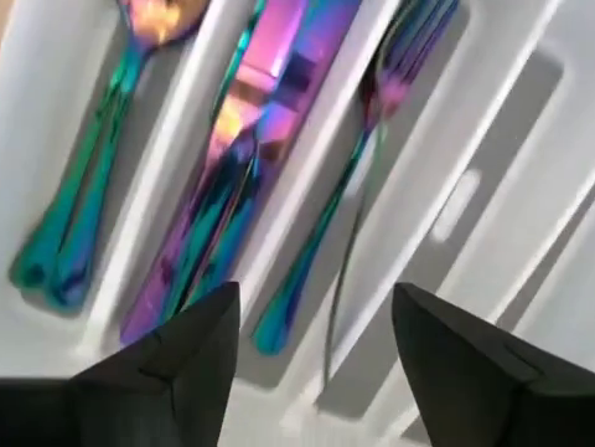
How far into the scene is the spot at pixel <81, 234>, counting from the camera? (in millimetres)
About 196 mm

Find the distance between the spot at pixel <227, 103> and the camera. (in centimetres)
About 18.4 cm

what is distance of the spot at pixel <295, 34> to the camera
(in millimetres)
About 183 mm

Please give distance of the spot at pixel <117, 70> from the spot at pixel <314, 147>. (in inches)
About 3.8 in

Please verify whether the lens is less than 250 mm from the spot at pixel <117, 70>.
Yes

